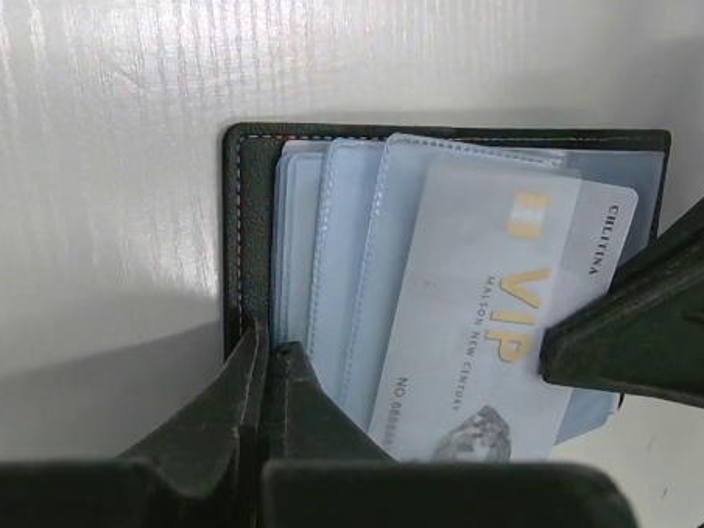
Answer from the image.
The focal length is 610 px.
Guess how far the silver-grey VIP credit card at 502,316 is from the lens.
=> 15.9cm
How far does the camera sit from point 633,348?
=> 15.9cm
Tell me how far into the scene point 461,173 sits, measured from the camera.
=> 14.6cm
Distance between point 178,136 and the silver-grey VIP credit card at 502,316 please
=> 9.1cm
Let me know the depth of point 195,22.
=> 12.9cm
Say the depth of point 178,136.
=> 13.2cm
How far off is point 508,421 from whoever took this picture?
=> 17.1cm
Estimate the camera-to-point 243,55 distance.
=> 13.6cm
